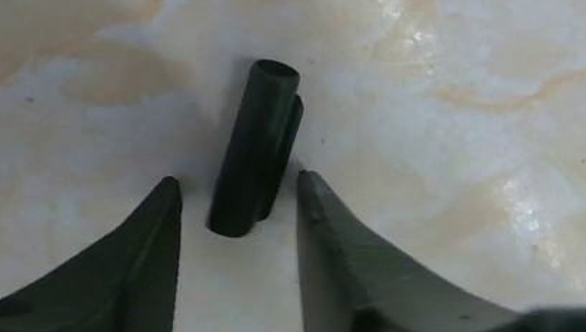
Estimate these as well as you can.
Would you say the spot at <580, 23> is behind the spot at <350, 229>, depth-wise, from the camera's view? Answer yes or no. yes
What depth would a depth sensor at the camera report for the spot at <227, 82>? 138 mm
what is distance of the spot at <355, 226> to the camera 108 mm
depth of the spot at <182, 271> 165 mm
